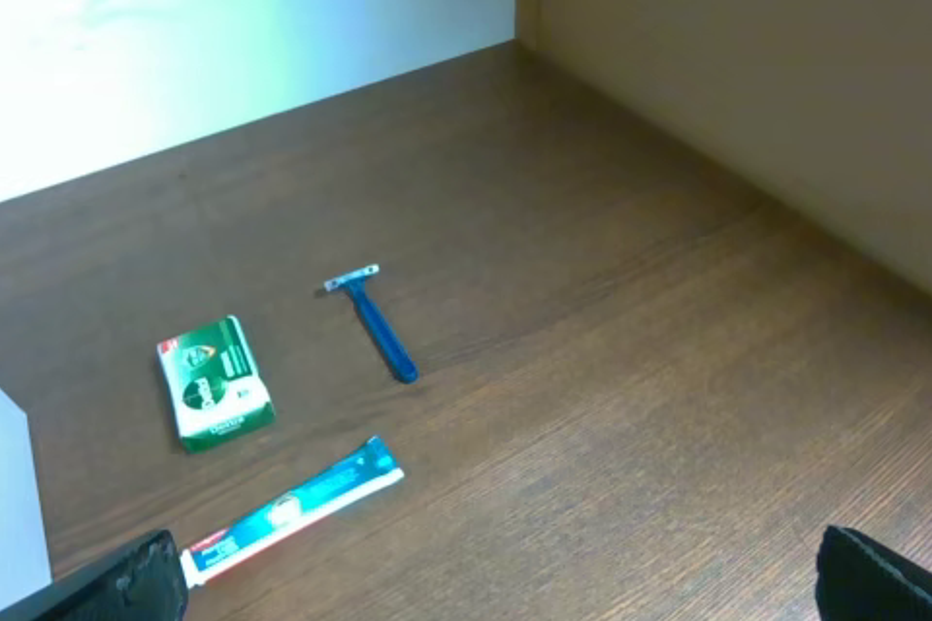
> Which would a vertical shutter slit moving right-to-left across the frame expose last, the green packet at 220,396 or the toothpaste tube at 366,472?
The green packet
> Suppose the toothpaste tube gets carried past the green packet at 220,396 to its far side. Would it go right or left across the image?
Left
